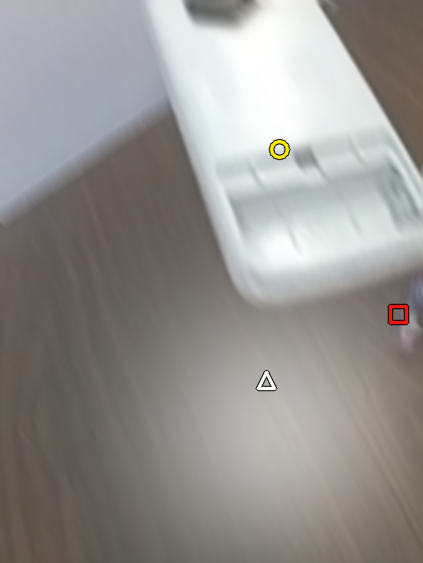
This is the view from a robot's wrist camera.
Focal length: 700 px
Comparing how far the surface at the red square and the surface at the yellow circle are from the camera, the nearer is the surface at the yellow circle.
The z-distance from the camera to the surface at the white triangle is 373 mm.
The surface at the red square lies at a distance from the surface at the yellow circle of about 202 mm.
